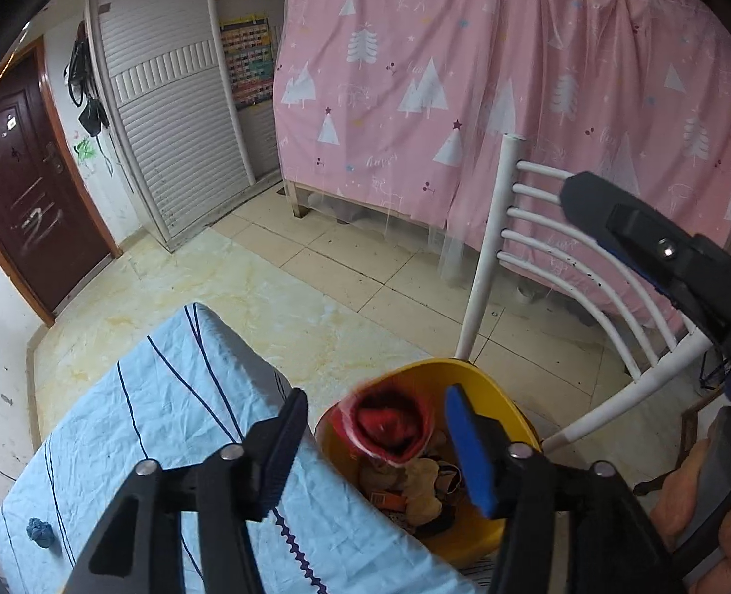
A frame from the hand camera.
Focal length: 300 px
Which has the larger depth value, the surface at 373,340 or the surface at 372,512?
surface at 373,340
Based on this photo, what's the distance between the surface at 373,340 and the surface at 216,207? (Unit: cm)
147.4
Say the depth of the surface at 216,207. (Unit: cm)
182.1
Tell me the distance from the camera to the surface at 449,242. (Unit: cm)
115.9
